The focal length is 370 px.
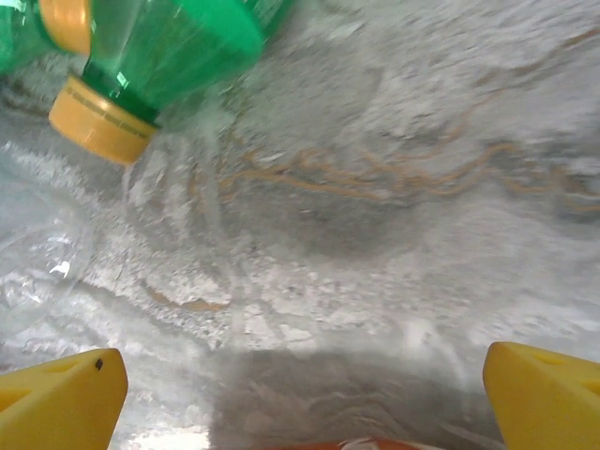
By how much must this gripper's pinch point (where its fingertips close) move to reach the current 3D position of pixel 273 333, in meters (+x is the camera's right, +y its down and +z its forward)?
(-0.012, 0.009, 0.056)

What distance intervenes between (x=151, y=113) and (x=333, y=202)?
7.3 centimetres

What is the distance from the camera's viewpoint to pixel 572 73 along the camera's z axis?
0.136 m

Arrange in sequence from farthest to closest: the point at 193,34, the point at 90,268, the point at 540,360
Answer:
the point at 90,268 → the point at 193,34 → the point at 540,360

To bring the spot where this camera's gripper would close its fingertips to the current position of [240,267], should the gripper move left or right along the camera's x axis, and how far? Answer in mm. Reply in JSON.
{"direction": "left", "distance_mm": 26}

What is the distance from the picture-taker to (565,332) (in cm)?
13.6

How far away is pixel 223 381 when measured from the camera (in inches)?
5.99

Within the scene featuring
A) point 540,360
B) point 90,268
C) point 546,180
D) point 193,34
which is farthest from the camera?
point 90,268

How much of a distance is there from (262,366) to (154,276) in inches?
2.34

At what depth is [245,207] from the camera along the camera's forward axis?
15.1cm

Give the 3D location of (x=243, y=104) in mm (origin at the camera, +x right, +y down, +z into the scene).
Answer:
(-24, -50, 151)

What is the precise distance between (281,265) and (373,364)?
0.053 metres

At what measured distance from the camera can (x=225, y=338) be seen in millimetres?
152

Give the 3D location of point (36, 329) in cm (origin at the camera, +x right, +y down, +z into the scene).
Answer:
(-11.9, 4.7, 16.3)

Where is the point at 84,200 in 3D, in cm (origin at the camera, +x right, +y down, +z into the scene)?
(-9.5, -1.1, 16.0)

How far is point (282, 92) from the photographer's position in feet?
0.489

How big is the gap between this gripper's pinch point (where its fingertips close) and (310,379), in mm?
61

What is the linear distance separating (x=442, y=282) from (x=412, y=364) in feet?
0.112

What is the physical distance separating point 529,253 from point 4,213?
224 mm

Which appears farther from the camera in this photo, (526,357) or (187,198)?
(187,198)

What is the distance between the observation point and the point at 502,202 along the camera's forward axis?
0.139 metres

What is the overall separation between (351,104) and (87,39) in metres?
0.096

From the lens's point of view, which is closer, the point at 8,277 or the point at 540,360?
the point at 540,360

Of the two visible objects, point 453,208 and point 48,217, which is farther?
point 48,217

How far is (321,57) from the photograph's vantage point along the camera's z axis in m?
0.147

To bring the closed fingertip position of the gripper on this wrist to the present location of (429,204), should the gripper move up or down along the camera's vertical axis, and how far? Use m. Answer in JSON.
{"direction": "up", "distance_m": 0.043}

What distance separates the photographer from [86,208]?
0.160 meters
